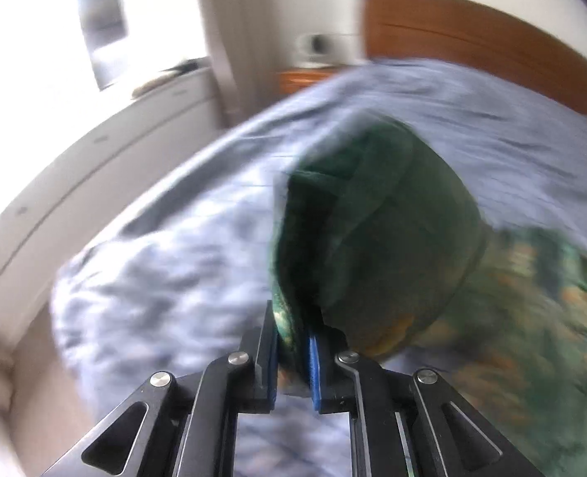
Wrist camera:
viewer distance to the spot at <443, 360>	0.228 meters
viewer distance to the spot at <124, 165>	1.280 meters
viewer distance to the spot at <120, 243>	0.399 meters
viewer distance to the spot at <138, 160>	1.354 meters
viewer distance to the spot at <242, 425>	0.212 meters
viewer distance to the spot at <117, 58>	1.405 meters
